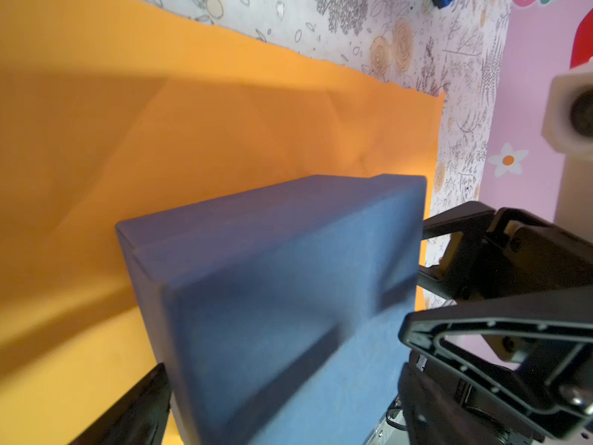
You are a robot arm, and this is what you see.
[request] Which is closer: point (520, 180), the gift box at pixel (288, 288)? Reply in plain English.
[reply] The gift box at pixel (288, 288), it seems.
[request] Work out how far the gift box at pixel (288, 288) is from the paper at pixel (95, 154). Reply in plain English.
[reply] roughly 8.9 cm
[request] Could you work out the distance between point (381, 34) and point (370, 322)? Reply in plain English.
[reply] My estimate is 21.0 cm.
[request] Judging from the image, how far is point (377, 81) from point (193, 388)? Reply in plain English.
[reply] Around 23.6 cm, point to point.
